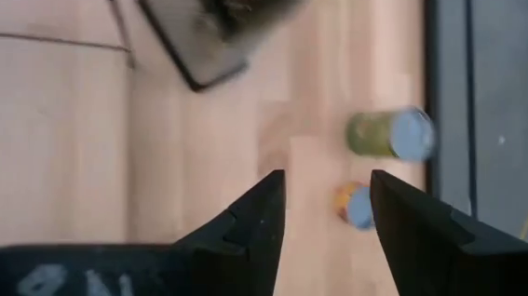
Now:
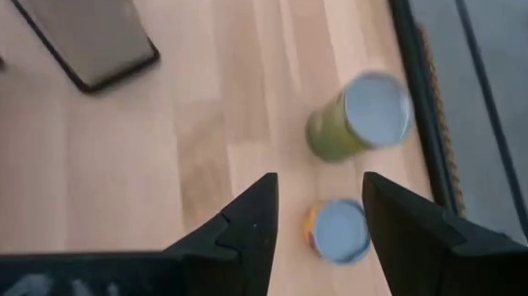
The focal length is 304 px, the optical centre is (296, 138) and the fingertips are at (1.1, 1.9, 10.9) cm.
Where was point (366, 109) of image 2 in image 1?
[403, 138]
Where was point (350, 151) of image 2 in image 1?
[380, 153]
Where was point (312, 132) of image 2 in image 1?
[353, 134]
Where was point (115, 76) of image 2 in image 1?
[217, 80]
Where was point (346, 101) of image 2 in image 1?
[393, 130]
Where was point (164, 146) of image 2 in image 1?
[247, 134]
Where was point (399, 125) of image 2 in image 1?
[419, 151]
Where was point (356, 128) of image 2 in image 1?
[395, 150]
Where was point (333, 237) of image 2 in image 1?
[359, 211]
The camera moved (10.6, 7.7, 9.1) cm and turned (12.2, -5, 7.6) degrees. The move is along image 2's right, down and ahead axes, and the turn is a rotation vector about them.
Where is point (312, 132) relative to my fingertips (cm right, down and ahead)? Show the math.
Match in image 1: (353, 134)
Lens distortion: small
Corrected for the turn = (353, 134) rotated by (-12.2, 5, -7.6) degrees = (386, 190)
Parallax in x = 386 - 312 = 74 px
Pixels from centre = 386 - 296 = 90 px
Depth = (focal length * move right - pixels from centre * move ahead) / parallax = (304 * 10.6 - 90 * 9.1) / 74 = (3222.4 - 819) / 74 = 2403.4 / 74 = 32.5 cm
Right of the camera = (x - centre x) * depth / focal length = (312 - 296) * 32.5 / 304 = 1.7 cm
Down from the camera = (y - centre y) * depth / focal length = (132 - 138) * 32.5 / 304 = -0.6 cm
Offset = (right, down, depth) - fingertips = (1.7, -0.6, 32.5) - (1.1, 1.9, 10.9) = (0.6, -2.5, 21.6) cm
Would closing now pinch that exact spot? no
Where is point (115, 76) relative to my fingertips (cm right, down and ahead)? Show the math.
Match in image 1: (217, 80)
Lens distortion: small
Corrected for the turn = (217, 80) rotated by (-12.2, 5, -7.6) degrees = (243, 155)
Parallax in x = 243 - 115 = 128 px
Pixels from centre = 243 - 296 = -53 px
Depth = (focal length * move right - pixels from centre * move ahead) / parallax = (304 * 10.6 - (-53) * 9.1) / 128 = (3222.4 - (-482.3)) / 128 = 3704.7 / 128 = 28.9 cm
Right of the camera ≈ -17.5 cm
Down from the camera ≈ -5.9 cm
Offset = (right, down, depth) - fingertips = (-17.5, -5.9, 28.9) - (1.1, 1.9, 10.9) = (-18.6, -7.8, 18.0) cm
Would closing now pinch that exact spot? no
